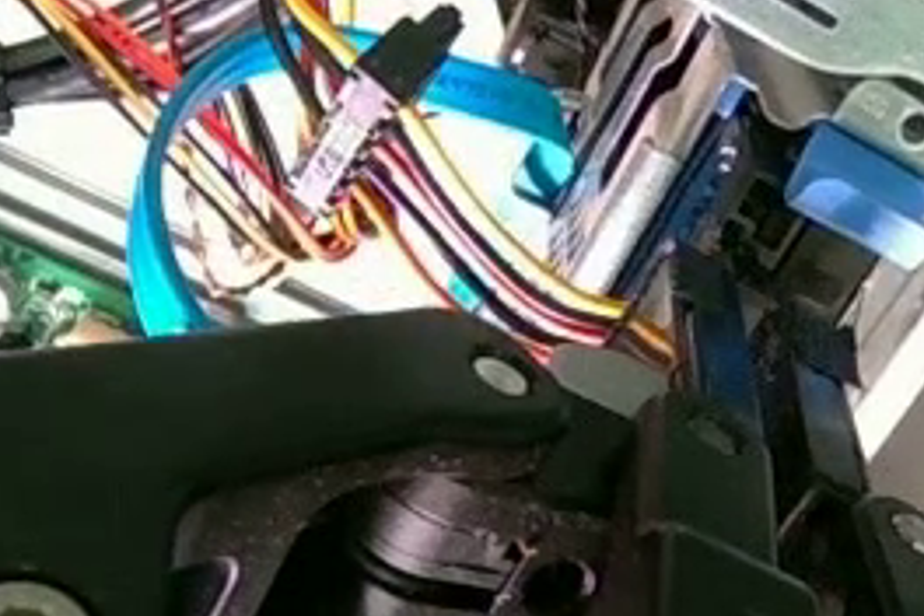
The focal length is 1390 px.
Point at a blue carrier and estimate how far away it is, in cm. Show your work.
Pixel: (859, 194)
Opposite edges: (845, 236), (888, 156)
Span in the image = sqrt((888 - 845)^2 + (236 - 156)^2) = 91 px
Physical span ≈ 1.0 cm
Distance from the camera = focal length * physical span / span in the image = 1390 * 1.0 / 91 = 15.3 cm
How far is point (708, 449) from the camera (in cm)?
11.9
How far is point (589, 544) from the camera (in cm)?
11.3
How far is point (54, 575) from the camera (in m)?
0.073
